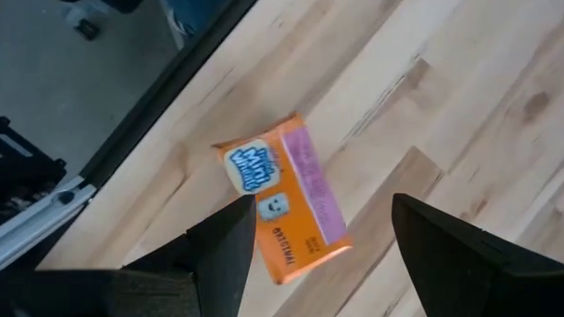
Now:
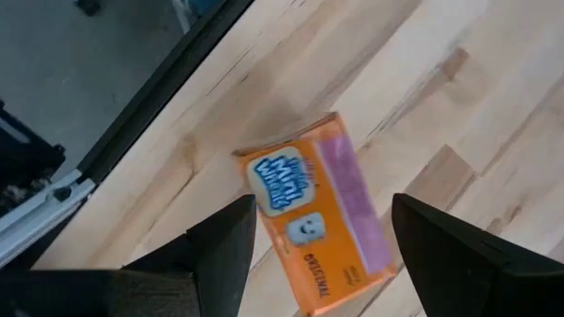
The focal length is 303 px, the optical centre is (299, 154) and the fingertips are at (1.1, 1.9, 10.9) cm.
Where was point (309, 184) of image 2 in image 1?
[275, 169]
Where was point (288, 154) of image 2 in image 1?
[257, 145]
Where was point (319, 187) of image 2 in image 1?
[283, 172]
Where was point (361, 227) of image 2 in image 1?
[320, 204]
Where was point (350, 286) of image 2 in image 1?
[311, 255]
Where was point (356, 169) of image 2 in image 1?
[315, 156]
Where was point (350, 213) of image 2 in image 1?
[310, 193]
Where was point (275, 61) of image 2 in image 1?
[257, 76]
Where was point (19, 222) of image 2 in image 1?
[22, 225]
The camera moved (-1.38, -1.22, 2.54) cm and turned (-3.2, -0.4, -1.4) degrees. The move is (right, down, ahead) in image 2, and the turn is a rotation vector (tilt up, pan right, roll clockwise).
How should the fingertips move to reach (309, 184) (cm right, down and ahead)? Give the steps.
Same point in image 1: (275, 169)
Lens distortion: small
Without the rotation = (275, 169) rotated by (3.2, 0.4, 1.4) degrees = (277, 151)
Parallax in y = 151 - 184 = -33 px
Pixels from centre = 151 - 154 = -3 px
Depth = (focal length × move down - pixels from centre × move ahead) / parallax = (303 × (-1.22) - (-3) × 2.54) / (-33) = (-369.66 - (-7.62)) / (-33) = -362.04 / (-33) = 11.0 cm
Right of the camera = (x - centre x) × depth / focal length = (309 - 299) × 11.0 / 303 = 0.4 cm
Down from the camera = (y - centre y) × depth / focal length = (184 - 154) × 11.0 / 303 = 1.1 cm
From the fingertips = (right, down, depth) - fingertips = (0.4, 1.1, 11.0) - (1.1, 1.9, 10.9) = (-0.7, -0.8, 0.1) cm
Between the fingers? yes
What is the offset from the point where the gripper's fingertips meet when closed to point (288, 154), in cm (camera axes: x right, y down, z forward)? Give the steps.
Same point in image 1: (257, 145)
Lens distortion: small
Without the rotation = (257, 145) rotated by (3.2, 0.4, 1.4) degrees = (259, 127)
Parallax in x = 259 - 288 = -29 px
Pixels from centre = 259 - 299 = -40 px
Depth = (focal length × move right - pixels from centre × move ahead) / parallax = (303 × (-1.38) - (-40) × 2.54) / (-29) = (-418.14 - (-101.6)) / (-29) = -316.54 / (-29) = 10.9 cm
Right of the camera = (x - centre x) × depth / focal length = (288 - 299) × 10.9 / 303 = -0.4 cm
Down from the camera = (y - centre y) × depth / focal length = (154 - 154) × 10.9 / 303 = 0.0 cm
From the fingertips = (right, down, depth) - fingertips = (-0.4, 0.0, 10.9) - (1.1, 1.9, 10.9) = (-1.5, -1.9, 0.0) cm
Between the fingers? maybe
